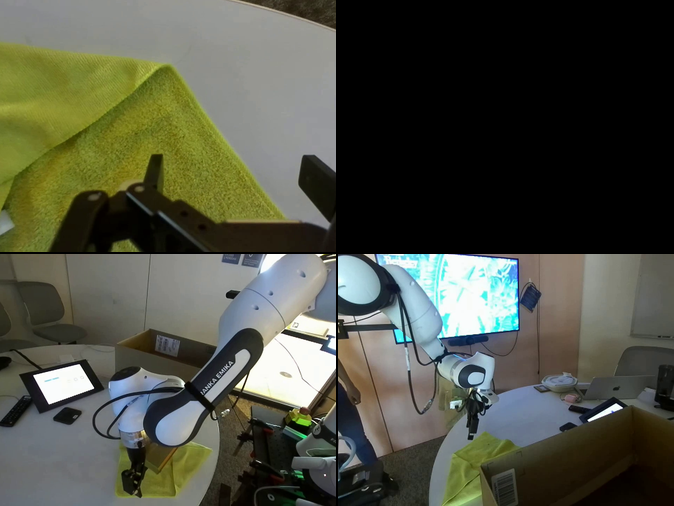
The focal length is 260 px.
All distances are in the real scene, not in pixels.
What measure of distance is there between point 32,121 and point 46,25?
0.082 m

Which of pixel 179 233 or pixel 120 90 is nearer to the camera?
pixel 179 233

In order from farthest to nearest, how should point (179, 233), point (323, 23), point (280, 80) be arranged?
point (323, 23), point (280, 80), point (179, 233)

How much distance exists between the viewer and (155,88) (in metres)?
0.217

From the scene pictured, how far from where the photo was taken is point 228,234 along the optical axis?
77 mm

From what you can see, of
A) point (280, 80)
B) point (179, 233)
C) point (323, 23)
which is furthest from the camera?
point (323, 23)

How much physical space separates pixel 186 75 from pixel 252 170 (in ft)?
0.320

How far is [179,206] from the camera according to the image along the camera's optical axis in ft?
0.311

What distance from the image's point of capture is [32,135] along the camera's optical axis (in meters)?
0.219

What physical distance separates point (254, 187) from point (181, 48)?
0.132 metres

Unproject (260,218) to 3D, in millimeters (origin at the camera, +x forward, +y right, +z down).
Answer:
(211, 78, 78)

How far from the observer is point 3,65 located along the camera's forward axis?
0.719 ft

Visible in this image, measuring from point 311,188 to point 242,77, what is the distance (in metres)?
0.105

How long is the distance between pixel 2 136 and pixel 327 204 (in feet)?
0.768

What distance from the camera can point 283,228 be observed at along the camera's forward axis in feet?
0.296

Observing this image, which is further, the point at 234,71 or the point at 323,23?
the point at 323,23

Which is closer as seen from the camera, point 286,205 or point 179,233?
point 179,233

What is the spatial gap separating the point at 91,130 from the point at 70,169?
0.036 metres

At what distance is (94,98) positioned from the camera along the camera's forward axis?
0.713 ft

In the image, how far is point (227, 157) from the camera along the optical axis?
21.2 cm

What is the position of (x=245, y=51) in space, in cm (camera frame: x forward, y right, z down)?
(21.0, 6.5, -6.2)

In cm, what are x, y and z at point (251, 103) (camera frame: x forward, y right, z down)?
(21.1, 7.0, -1.9)

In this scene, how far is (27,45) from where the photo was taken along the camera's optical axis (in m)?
0.225
